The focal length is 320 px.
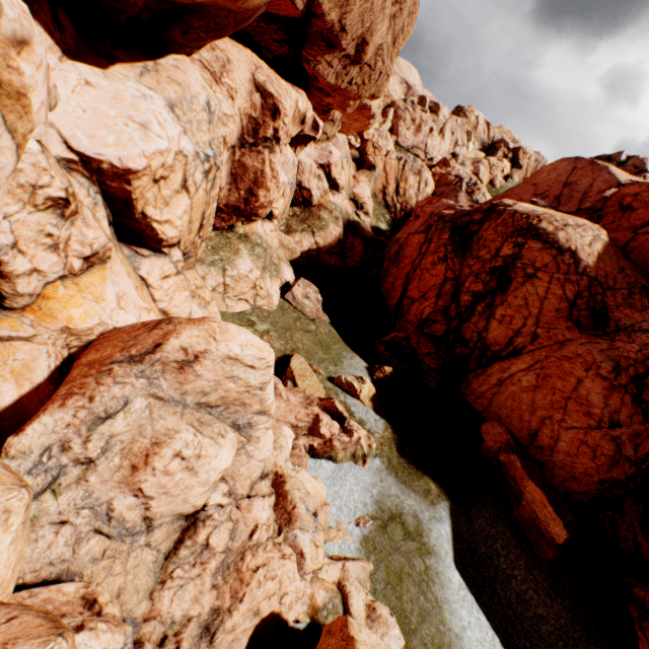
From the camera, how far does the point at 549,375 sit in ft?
60.8

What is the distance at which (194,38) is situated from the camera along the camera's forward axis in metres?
10.3

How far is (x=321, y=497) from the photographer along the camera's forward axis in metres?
12.3

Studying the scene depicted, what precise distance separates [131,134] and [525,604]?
1951cm

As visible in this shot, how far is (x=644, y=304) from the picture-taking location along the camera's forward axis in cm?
1795

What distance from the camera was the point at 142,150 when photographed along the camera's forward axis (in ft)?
26.2

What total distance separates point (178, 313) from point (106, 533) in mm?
7130

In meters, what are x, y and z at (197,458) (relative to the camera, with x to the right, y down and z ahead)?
(-2.71, 2.86, 6.91)

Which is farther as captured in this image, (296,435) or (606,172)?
(606,172)

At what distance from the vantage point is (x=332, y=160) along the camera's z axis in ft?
100.0

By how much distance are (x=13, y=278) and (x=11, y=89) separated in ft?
11.8

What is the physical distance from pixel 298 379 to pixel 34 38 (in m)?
13.4

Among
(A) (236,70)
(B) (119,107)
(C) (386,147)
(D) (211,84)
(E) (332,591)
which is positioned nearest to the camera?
(B) (119,107)

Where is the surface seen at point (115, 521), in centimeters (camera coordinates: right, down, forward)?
(-408, 384, 632)

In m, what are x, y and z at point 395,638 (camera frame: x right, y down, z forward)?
(1.99, 8.76, 9.05)

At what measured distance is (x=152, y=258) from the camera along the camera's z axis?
10.4 metres

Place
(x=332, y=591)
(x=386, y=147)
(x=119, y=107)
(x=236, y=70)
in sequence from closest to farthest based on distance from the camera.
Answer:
(x=119, y=107), (x=332, y=591), (x=236, y=70), (x=386, y=147)

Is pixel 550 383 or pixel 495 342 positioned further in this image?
pixel 495 342

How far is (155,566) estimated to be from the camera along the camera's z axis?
22.8 ft

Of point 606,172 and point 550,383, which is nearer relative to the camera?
point 550,383

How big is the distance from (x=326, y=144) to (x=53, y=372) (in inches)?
1250

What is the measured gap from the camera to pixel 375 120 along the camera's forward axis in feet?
113

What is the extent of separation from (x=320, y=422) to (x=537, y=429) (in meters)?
13.0
